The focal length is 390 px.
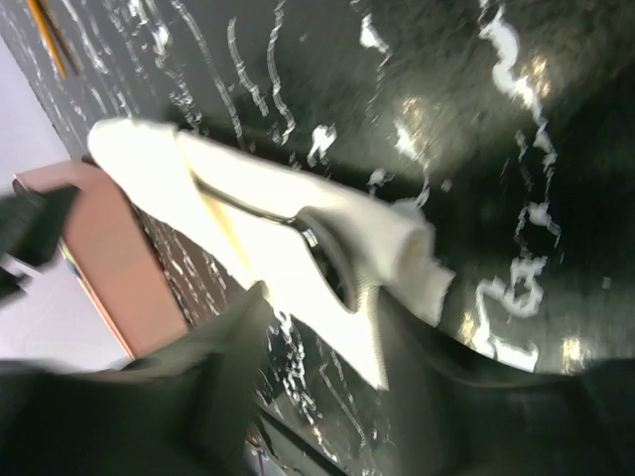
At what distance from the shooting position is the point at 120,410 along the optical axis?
52 mm

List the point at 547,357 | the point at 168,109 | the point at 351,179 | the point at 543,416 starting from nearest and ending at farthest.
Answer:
1. the point at 543,416
2. the point at 547,357
3. the point at 351,179
4. the point at 168,109

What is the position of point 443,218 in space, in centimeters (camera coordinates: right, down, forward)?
(4.0, -0.8, 12.9)

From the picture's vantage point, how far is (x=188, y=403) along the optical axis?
3.07 inches

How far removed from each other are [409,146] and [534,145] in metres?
0.039

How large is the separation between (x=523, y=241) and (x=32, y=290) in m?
0.794

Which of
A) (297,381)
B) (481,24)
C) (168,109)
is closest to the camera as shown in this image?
(481,24)

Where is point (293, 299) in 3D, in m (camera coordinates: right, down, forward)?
(-0.014, 0.029, 0.197)

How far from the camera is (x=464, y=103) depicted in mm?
105

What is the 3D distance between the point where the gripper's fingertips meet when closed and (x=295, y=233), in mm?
42

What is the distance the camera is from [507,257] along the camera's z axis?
11.8 centimetres

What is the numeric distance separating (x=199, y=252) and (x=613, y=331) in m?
0.313

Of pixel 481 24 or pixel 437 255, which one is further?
pixel 437 255

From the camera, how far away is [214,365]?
0.096m

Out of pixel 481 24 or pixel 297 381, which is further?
pixel 297 381

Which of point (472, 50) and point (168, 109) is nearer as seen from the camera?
point (472, 50)

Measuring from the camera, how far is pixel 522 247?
0.370 ft

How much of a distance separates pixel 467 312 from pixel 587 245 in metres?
0.052

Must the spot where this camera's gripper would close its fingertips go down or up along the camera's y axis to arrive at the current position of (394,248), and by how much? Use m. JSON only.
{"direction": "up", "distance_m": 0.017}

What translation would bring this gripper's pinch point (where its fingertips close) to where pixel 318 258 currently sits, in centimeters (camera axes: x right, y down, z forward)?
(0.1, -1.2, 2.6)

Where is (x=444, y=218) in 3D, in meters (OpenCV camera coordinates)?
(0.041, -0.008, 0.129)

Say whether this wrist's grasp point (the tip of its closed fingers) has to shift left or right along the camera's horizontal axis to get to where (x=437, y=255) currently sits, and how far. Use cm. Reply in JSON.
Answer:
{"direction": "right", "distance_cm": 4.3}

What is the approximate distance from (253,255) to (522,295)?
13.4cm

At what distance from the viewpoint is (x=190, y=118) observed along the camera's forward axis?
0.234 m

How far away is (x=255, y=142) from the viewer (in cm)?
19.3

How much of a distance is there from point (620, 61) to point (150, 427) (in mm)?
110

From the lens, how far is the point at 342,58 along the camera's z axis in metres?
0.128
